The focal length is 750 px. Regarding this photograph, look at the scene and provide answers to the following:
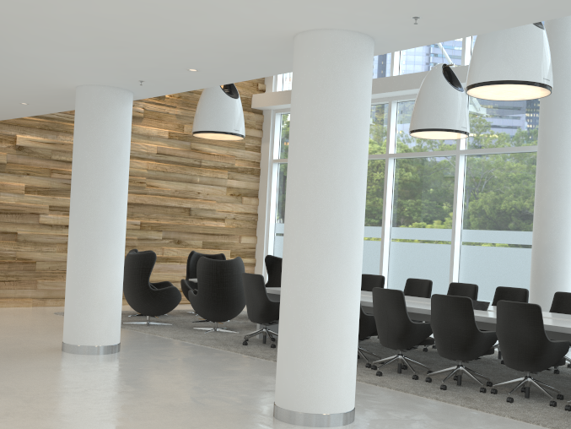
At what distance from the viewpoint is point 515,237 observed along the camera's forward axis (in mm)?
12501

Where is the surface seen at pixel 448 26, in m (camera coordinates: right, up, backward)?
(1.22, 1.40, -5.63)

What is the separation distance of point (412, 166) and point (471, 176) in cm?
130

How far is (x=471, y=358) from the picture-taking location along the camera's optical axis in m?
7.50

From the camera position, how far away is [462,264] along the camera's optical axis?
13232 millimetres

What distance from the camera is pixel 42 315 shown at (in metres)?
12.2

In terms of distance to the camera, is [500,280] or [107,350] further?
[500,280]

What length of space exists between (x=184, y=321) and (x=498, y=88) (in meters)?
6.80

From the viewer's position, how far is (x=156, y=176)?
1503 centimetres

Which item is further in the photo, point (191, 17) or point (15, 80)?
point (15, 80)

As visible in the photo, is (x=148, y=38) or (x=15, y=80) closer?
(x=148, y=38)

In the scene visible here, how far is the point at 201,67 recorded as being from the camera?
24.7 feet

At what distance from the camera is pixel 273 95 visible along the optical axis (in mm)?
16110

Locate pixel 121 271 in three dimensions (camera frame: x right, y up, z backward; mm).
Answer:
(-1947, -677, -8889)

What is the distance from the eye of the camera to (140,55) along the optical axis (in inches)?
281

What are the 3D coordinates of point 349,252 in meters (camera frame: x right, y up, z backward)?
(0.51, -0.30, -5.88)

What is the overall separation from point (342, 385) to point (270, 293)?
4958mm

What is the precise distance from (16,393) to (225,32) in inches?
139

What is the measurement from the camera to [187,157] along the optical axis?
15.5m

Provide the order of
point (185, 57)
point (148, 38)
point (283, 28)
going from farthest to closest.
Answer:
point (185, 57) > point (148, 38) > point (283, 28)

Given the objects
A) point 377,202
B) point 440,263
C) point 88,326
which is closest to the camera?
point 88,326

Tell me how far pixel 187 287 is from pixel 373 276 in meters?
3.48

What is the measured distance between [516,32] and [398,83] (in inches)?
255
